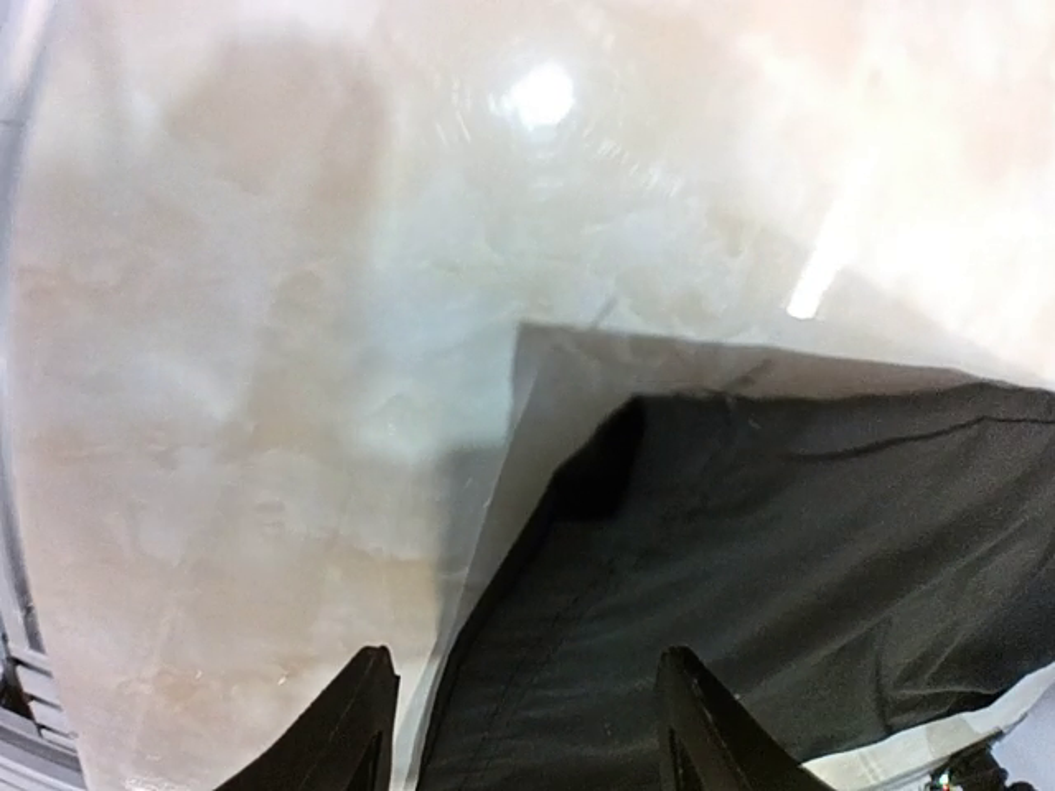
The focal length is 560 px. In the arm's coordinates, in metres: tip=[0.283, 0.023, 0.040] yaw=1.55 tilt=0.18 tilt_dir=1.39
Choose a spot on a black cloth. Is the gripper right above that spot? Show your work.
Black cloth: pixel (848, 552)
Where the gripper would land: (493, 533)
Error right in the image ≈ 0.118 m
Error up in the image ≈ -0.034 m
Image right, in the arm's axes = (cos(yaw), sin(yaw)) = (cos(1.55), sin(1.55)) = (0.021, 1.000)
Image up, in the arm's axes = (-sin(yaw), cos(yaw)) = (-1.000, 0.021)
Move = error right × image right + error up × image up = 0.118 × (0.021, 1.000) + (-0.034) × (-1.000, 0.021) = (0.036, 0.117) m
New position = tip + move = (0.283, 0.023) + (0.036, 0.117) = (0.319, 0.140) m
Distance to move = √(0.036² + 0.117²) = 0.122 m
Lined up (within 0.02 m)? 0.122 ≥ 0.02, so no
